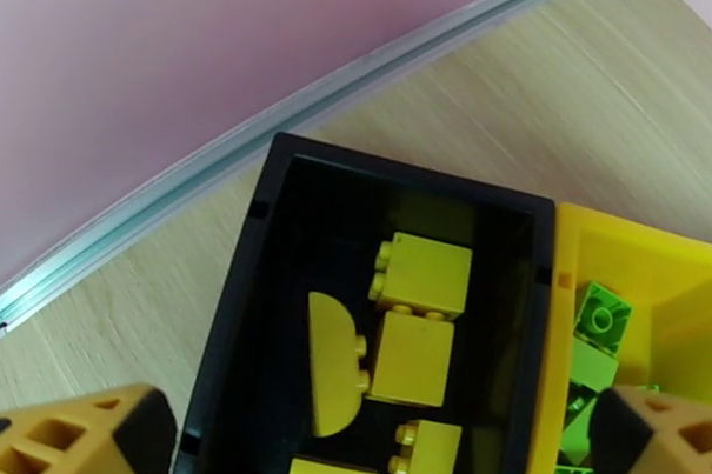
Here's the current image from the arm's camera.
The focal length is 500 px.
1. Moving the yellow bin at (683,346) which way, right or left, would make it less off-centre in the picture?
left
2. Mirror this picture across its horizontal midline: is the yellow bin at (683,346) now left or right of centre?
right
